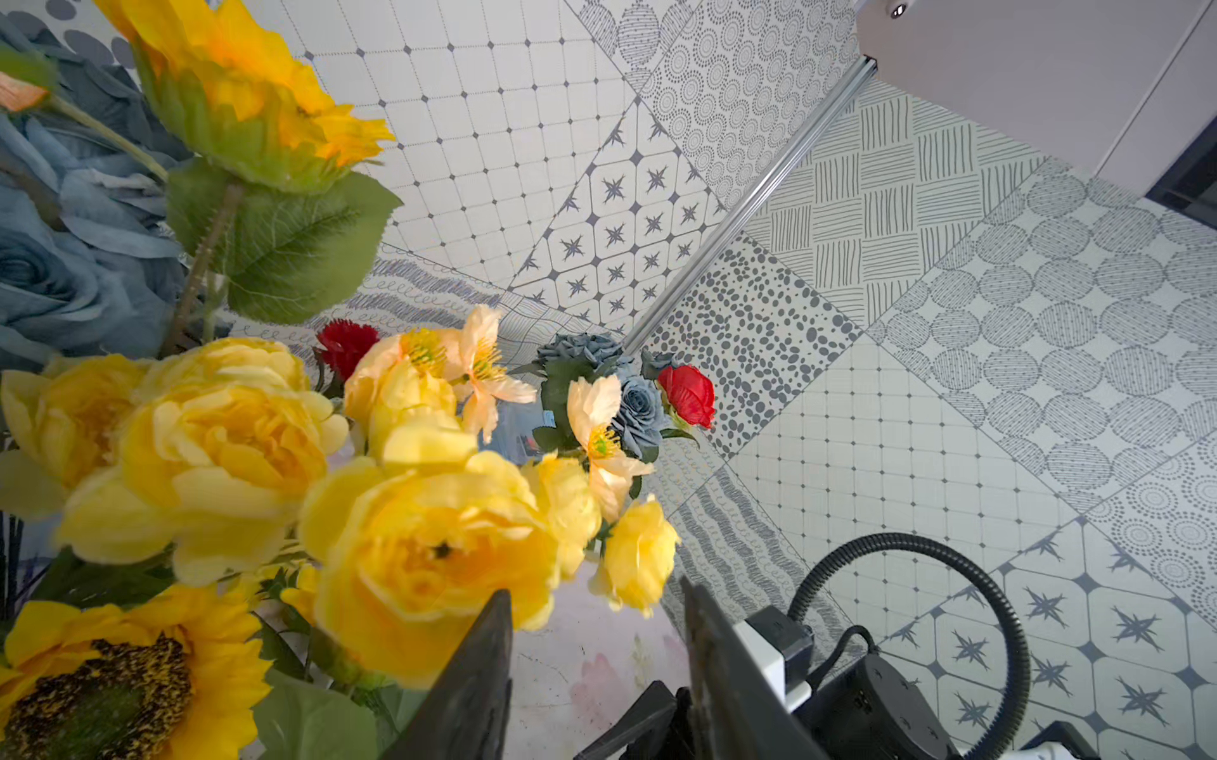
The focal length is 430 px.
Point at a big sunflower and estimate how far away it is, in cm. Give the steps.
Position in the image: (234, 96)
Edges: (184, 141), (274, 34)
Apparent size = sqrt((274 - 184)**2 + (141 - 34)**2) = 140 px
Real size ~ 4.6 cm
Distance = focal length * real size / apparent size = 430 * 4.6 / 140 = 14.1 cm
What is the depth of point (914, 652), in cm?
65.7
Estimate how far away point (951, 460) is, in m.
0.655
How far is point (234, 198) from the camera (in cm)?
16.2
